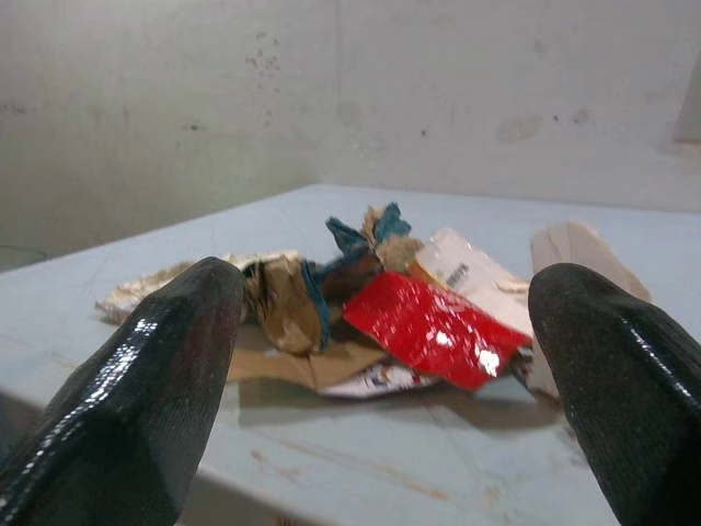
Which is nearer to us in this shot, the spot at pixel <167, 47> or the spot at pixel <478, 311>?
Answer: spot at pixel <478, 311>
Which is the far one, the spot at pixel <627, 408> or the red wrapper seen at <433, 327>?
Answer: red wrapper seen at <433, 327>
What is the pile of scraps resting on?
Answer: The pile of scraps is resting on a pale, flat surface that looks like a tabletop.
How far from the red wrapper seen at <433, 327> is the spot at pixel <19, 341>? Report lengths in cm.
Answer: 28.8
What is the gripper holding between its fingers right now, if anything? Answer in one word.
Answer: Nothing
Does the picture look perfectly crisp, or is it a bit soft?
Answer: The picture looks a bit soft and grainy rather than perfectly crisp.
